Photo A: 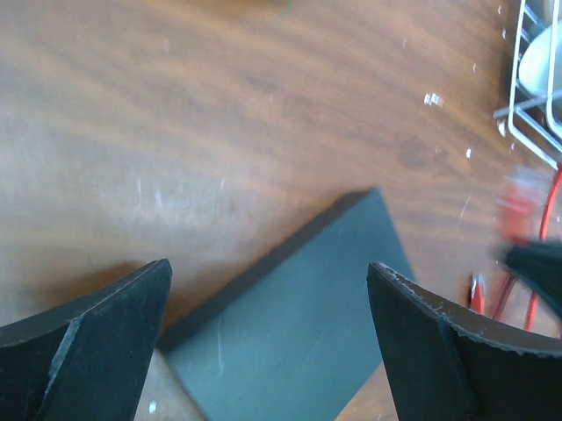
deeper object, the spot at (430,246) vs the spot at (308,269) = The spot at (430,246).
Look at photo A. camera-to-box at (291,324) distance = 18.0 cm.
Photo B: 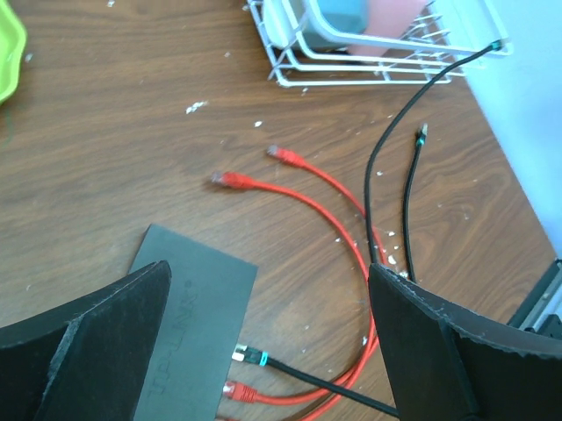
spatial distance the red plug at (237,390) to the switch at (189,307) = 7.9 cm.
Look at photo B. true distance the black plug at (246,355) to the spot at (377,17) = 41.7 cm.
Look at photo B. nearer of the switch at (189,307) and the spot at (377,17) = The switch at (189,307).
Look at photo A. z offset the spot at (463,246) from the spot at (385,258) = 9.9 cm.
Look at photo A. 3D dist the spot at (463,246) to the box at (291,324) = 21.9 cm.
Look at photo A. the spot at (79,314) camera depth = 8.7 cm.
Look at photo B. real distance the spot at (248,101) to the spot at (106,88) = 14.5 cm.
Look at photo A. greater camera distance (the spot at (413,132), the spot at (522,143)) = The spot at (522,143).
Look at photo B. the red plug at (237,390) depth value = 27.6 cm.
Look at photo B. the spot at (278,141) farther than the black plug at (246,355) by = 10.9 cm.
